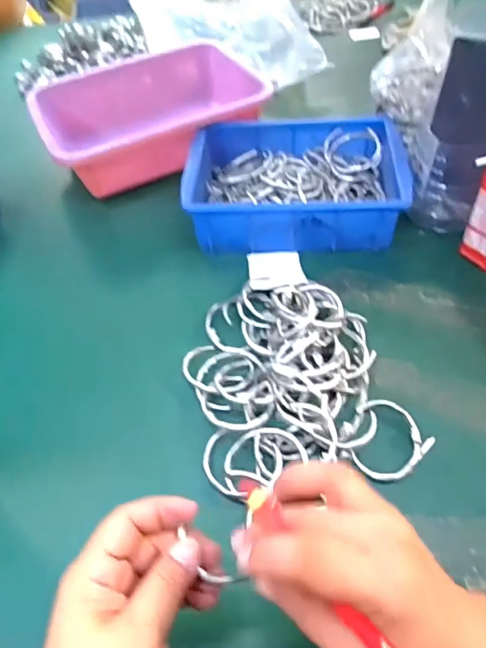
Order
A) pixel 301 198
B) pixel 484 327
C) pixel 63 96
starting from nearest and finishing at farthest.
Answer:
pixel 484 327 → pixel 301 198 → pixel 63 96

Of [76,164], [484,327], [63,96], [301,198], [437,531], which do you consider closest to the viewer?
[437,531]

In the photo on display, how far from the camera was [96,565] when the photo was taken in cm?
23.6

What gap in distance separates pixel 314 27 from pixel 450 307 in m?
0.696

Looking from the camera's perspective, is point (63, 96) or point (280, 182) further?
point (63, 96)

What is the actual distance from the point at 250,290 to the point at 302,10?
2.433ft

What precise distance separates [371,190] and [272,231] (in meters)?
0.133

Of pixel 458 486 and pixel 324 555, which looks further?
pixel 458 486

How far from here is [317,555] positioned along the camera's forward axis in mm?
206

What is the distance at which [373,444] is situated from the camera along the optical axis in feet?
1.259

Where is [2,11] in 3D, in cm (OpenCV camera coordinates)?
(-54.4, -70.8, 106.5)

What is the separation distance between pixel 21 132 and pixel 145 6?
1.054ft

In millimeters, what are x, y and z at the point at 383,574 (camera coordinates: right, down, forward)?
(61, 109, 205)

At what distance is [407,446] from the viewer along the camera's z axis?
1.256ft

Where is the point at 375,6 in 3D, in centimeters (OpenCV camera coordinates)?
(26.4, -63.1, 93.5)

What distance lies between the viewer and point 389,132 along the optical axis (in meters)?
0.553

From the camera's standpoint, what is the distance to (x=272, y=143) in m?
0.605

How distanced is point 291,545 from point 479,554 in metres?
0.205

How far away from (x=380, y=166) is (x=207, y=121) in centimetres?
22.2

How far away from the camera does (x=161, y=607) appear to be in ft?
0.751

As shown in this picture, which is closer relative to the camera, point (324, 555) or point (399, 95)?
point (324, 555)

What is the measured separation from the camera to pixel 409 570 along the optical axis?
210mm

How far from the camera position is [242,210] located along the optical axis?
0.510 m
